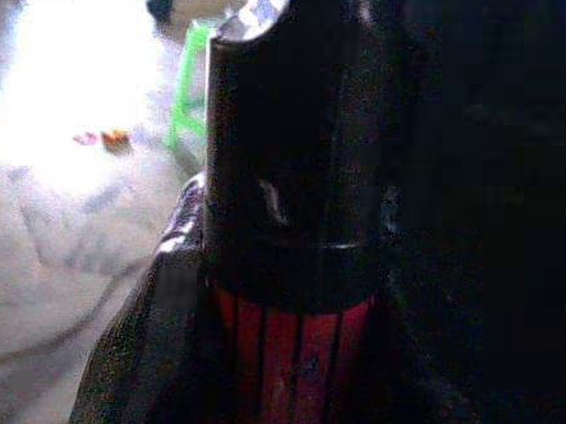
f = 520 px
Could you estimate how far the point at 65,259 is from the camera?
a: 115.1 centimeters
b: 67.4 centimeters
a
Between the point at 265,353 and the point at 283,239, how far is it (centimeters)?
1.6 centimeters
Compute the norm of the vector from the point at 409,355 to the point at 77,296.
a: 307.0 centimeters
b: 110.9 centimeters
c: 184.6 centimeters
b
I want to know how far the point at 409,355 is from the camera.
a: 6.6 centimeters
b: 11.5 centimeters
a
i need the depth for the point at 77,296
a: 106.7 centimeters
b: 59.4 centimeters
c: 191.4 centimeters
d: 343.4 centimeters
a
